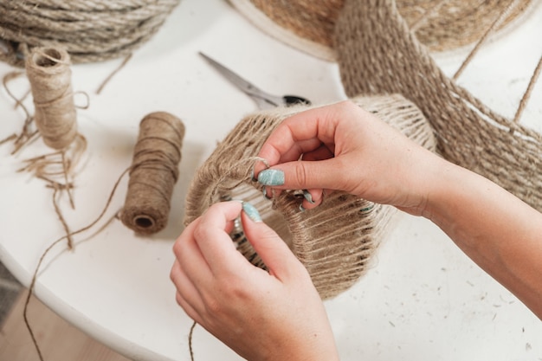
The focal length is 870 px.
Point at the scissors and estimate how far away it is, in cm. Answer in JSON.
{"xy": [255, 91], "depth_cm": 86.9}
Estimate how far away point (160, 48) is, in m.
0.896
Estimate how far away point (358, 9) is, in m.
0.843
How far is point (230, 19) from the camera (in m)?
0.939
